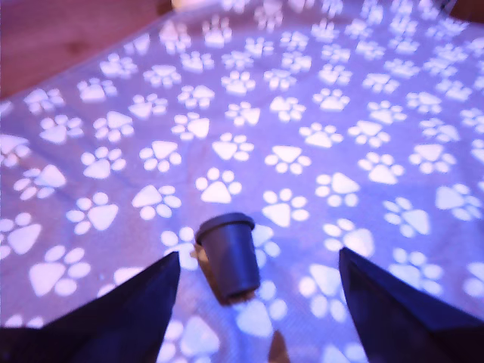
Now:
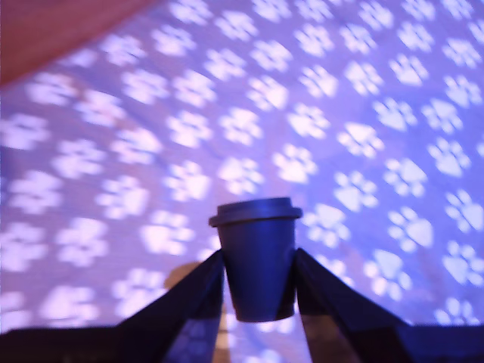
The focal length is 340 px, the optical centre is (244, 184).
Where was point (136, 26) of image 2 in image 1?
[62, 81]
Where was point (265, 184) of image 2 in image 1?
[182, 208]
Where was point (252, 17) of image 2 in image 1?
[180, 68]
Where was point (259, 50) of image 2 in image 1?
[185, 92]
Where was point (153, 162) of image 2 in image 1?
[55, 197]
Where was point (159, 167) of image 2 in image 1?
[66, 201]
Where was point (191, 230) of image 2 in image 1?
[87, 264]
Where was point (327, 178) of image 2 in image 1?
[253, 196]
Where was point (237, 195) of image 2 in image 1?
[148, 221]
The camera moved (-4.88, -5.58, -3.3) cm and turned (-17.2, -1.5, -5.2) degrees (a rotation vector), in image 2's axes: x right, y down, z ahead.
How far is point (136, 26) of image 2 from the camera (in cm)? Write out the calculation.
Match in image 1: (62, 81)
Lens distortion: small
Without the rotation = (62, 81) rotated by (17.2, 1.5, 5.2) degrees = (62, -63)
Shift in y = -63 − 26 = -89 px
Pixels from centre = -63 − 184 = -247 px
Depth = (focal length × move down − pixels from centre × move ahead) ÷ shift = (340 × (-5.58) − (-247) × (-3.3)) ÷ (-89) = (-1897.2 − 815.1) ÷ (-89) = -2712.3 ÷ (-89) = 30.5 cm
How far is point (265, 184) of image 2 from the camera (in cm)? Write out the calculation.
Match in image 1: (182, 208)
Lens distortion: small
Without the rotation = (182, 208) rotated by (17.2, 1.5, 5.2) degrees = (192, 99)
Shift in y = 99 − 184 = -85 px
Pixels from centre = 99 − 184 = -85 px
Depth = (focal length × move down − pixels from centre × move ahead) ÷ shift = (340 × (-5.58) − (-85) × (-3.3)) ÷ (-85) = (-1897.2 − 280.5) ÷ (-85) = -2177.7 ÷ (-85) = 25.6 cm
